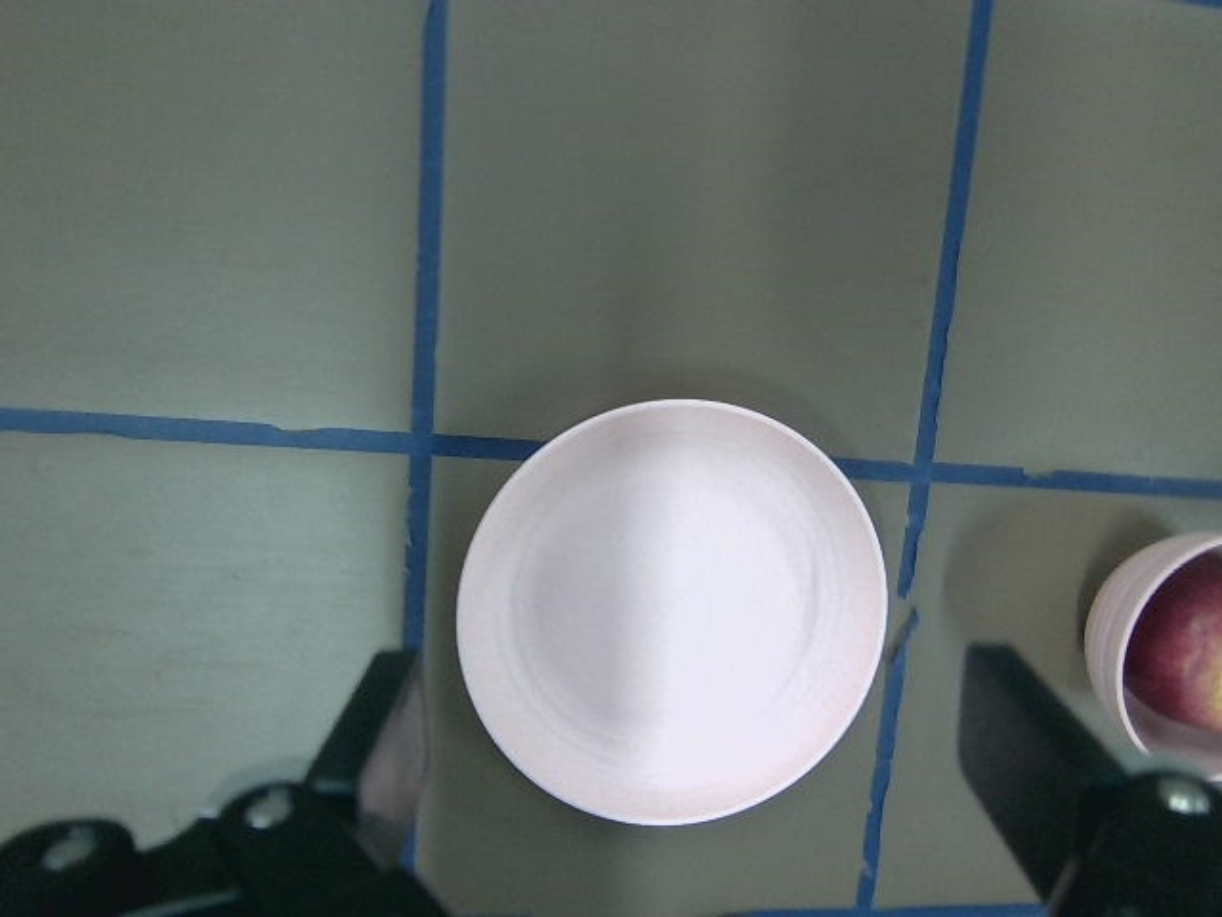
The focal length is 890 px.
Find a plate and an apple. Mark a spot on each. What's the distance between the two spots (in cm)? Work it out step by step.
Plate: pixel (673, 587), depth ≈ 42.7 cm
Apple: pixel (1173, 660), depth ≈ 41.1 cm
Offset in the image plane ≈ 23.3 cm
Depth offset = 42.7 − 41.1 = 1.6 cm
Total distance = √(offset in the image plane² + depth offset²) = √(23.3² + 1.6²) = 23.4 cm
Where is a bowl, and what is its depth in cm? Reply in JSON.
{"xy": [1135, 581], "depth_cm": 42.6}
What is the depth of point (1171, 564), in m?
0.411
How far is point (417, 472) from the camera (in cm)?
40.3
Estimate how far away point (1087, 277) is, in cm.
43.7
